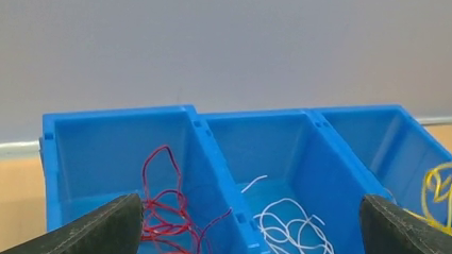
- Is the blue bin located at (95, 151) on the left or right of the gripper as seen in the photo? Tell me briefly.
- Left, that's it.
